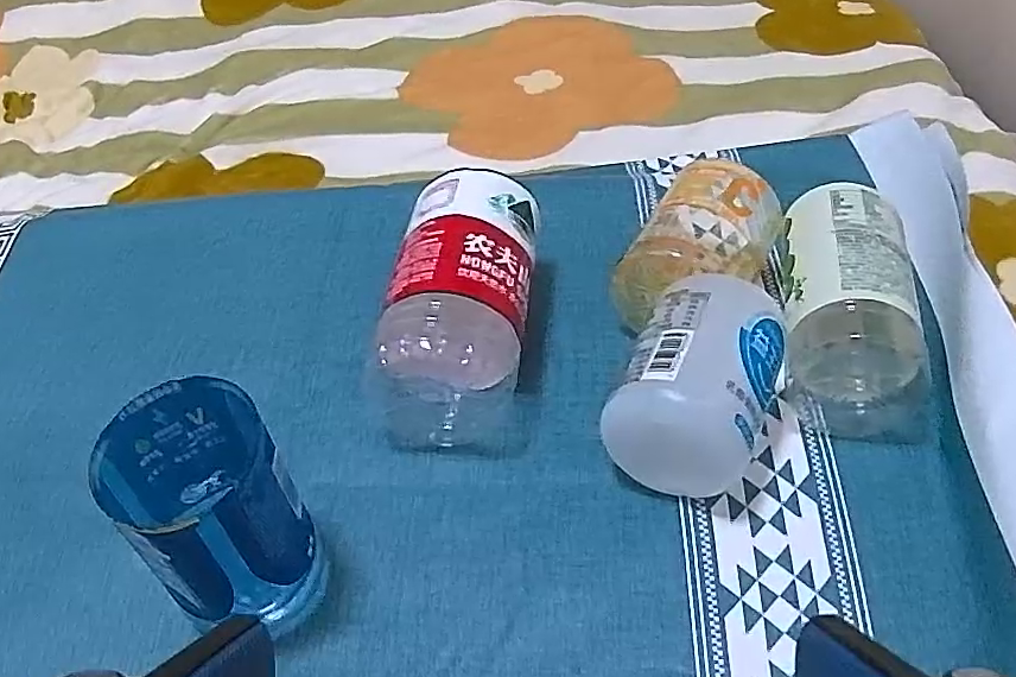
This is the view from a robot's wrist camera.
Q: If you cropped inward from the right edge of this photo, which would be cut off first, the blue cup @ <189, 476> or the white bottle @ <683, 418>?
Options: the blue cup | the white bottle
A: the white bottle
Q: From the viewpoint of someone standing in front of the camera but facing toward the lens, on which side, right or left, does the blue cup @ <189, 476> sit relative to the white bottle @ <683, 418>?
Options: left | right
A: right
